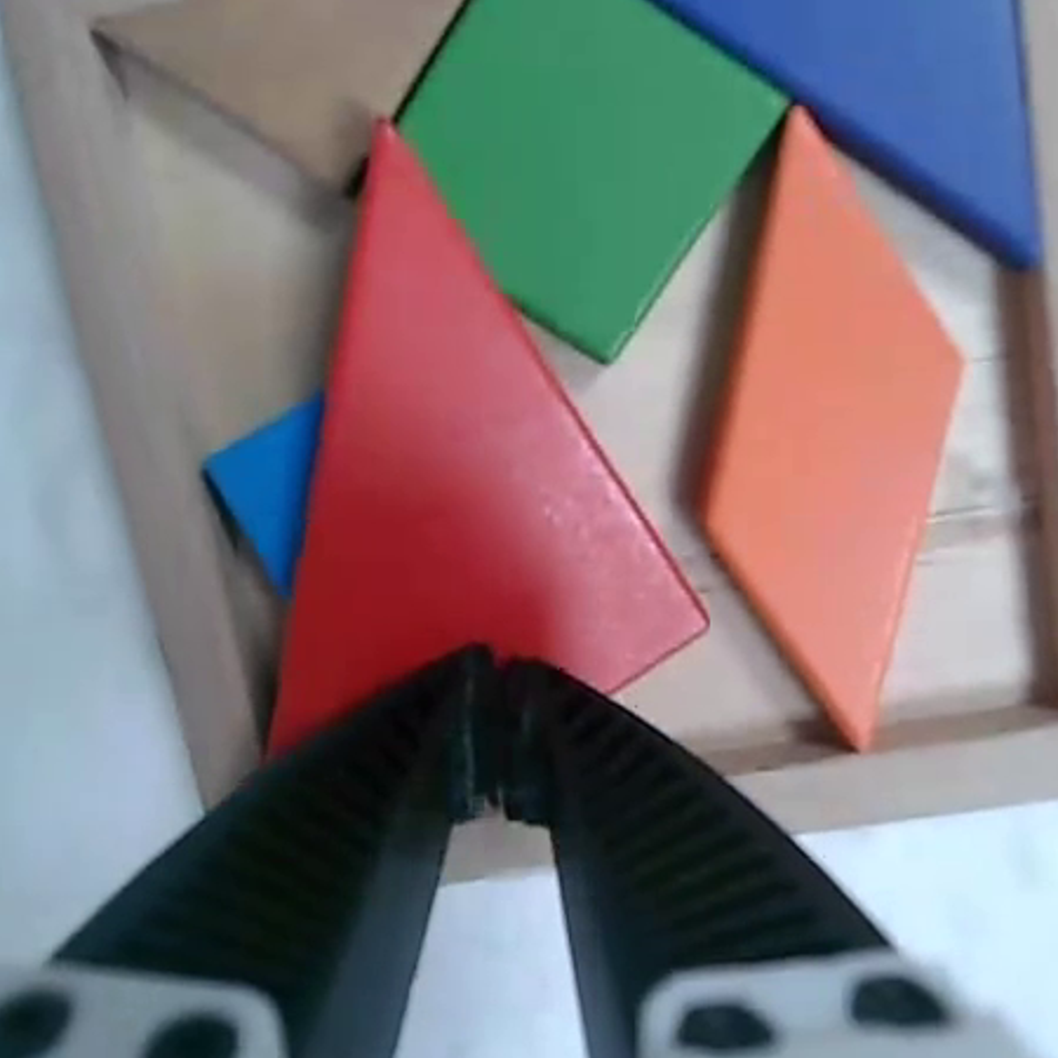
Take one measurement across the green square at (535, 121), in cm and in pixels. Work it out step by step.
Real span ≈ 3.6 cm
Edge pixels: (438, 54), (698, 233)
Span in pixels = sqrt((698 - 438)^2 + (233 - 54)^2) = 316 px
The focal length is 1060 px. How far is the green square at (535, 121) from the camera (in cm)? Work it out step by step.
Depth = focal length * real span / span in pixels = 1060 * 3.6 / 316 = 12.1 cm
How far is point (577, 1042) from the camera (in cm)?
15.2
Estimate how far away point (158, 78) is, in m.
0.13
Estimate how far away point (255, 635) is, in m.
0.15
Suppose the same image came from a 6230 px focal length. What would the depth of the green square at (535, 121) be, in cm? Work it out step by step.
Depth = focal length * real span / span in pixels = 6230 * 3.6 / 316 = 71.0 cm
